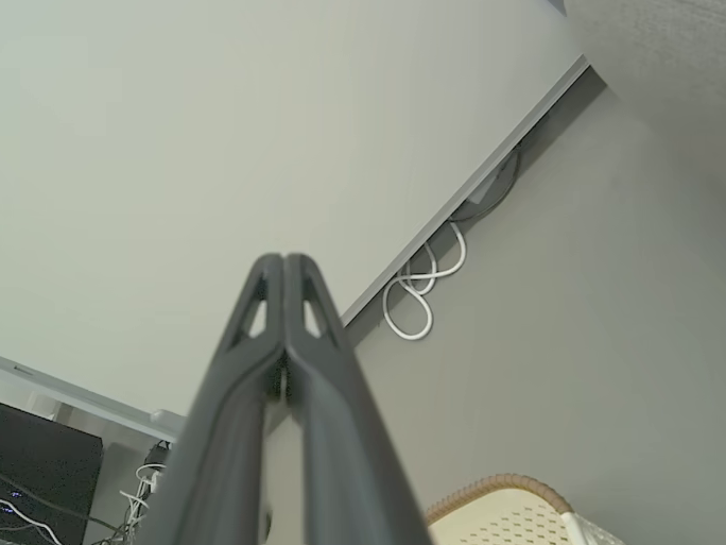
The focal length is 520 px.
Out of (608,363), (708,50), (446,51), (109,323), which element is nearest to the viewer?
(708,50)

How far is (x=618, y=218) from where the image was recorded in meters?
0.668

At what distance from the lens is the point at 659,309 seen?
582 millimetres

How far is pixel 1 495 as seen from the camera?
1587mm

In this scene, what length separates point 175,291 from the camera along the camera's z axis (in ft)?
2.665

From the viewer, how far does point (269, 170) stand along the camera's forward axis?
2.367 ft

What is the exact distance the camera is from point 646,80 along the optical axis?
34.1 centimetres

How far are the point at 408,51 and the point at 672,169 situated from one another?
13.36 inches

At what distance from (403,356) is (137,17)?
2.045 ft

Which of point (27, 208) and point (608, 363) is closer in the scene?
point (608, 363)

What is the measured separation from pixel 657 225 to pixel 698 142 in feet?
1.001

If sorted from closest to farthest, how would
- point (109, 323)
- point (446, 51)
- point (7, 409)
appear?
point (446, 51), point (109, 323), point (7, 409)

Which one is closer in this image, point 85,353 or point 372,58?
point 372,58

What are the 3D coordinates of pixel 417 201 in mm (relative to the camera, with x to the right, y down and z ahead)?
(78, -108, 801)

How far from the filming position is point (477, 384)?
0.725 m

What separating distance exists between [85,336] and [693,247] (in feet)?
2.822

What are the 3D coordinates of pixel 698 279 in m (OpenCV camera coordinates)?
(0.332, 0.007, 0.564)

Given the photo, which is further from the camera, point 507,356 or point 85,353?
point 85,353

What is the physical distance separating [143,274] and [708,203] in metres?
0.737

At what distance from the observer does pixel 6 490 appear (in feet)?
5.284

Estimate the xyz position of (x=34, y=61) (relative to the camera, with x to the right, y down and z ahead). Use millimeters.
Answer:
(-403, -260, 570)

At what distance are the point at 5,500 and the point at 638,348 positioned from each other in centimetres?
187.5

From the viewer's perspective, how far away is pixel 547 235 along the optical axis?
74.4 cm
